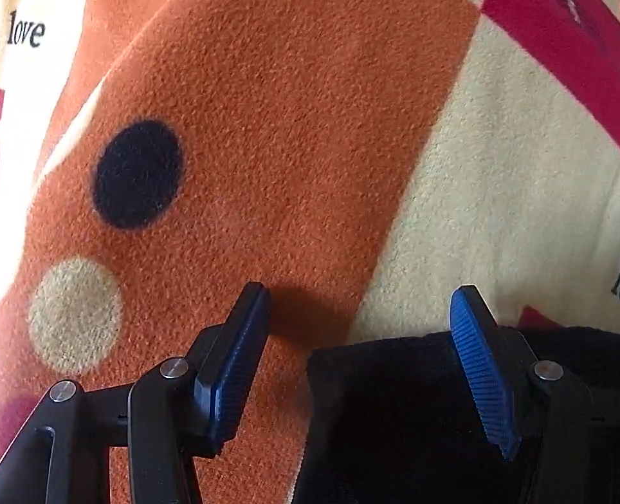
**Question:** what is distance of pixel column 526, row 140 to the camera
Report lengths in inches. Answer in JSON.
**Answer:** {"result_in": 6.0}

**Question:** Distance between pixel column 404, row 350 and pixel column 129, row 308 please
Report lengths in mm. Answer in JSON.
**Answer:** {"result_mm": 96}

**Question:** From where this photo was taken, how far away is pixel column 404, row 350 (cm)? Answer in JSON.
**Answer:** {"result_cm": 14.0}

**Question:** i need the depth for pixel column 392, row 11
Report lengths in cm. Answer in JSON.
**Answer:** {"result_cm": 12.9}

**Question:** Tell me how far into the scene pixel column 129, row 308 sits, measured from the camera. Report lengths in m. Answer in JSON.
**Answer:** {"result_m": 0.117}

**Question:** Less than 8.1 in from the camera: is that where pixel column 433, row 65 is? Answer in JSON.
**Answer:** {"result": true}

